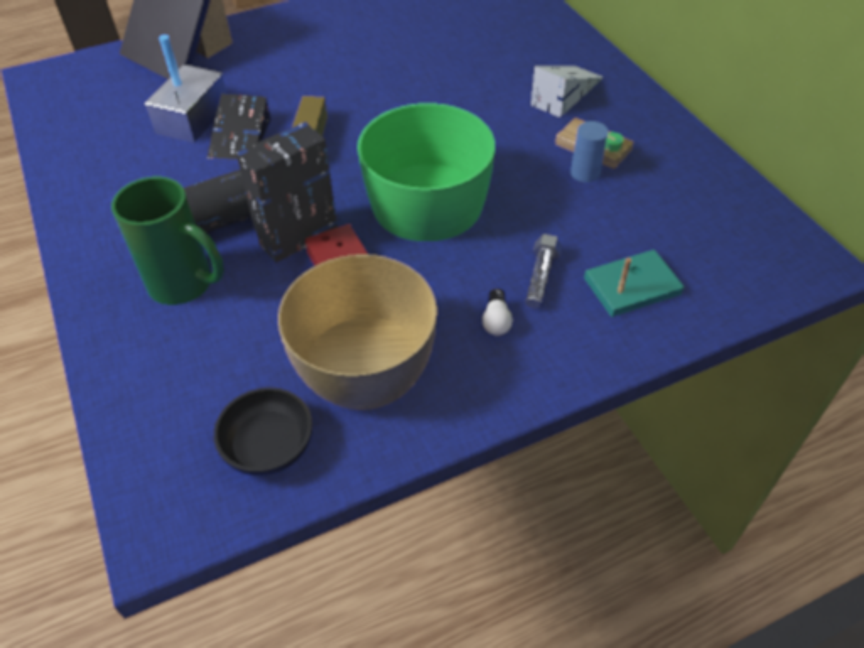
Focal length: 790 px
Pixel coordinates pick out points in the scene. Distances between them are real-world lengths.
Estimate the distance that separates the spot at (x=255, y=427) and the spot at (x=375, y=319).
0.16 m
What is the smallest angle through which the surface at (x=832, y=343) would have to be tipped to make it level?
90°
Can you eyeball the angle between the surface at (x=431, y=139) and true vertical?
7°
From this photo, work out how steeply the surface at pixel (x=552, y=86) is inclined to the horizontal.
89°
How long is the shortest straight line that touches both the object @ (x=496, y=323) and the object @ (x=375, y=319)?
0.06 m
